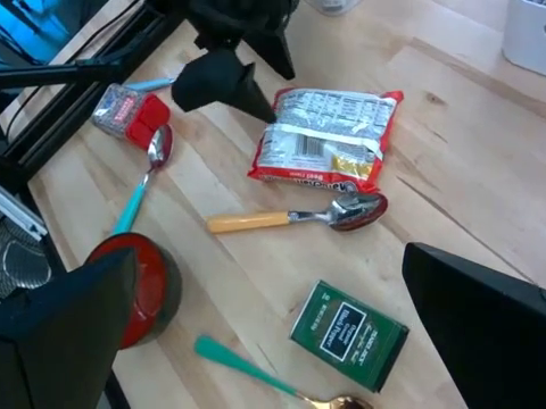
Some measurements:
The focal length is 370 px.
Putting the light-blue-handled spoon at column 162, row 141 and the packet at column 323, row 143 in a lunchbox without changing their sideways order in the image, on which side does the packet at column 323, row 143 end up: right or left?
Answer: Right
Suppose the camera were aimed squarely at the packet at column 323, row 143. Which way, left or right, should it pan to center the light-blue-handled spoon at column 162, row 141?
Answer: Left
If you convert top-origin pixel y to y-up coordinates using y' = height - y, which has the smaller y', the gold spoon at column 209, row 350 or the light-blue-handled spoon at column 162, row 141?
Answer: The gold spoon
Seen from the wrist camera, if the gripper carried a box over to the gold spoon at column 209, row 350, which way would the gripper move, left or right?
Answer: Left
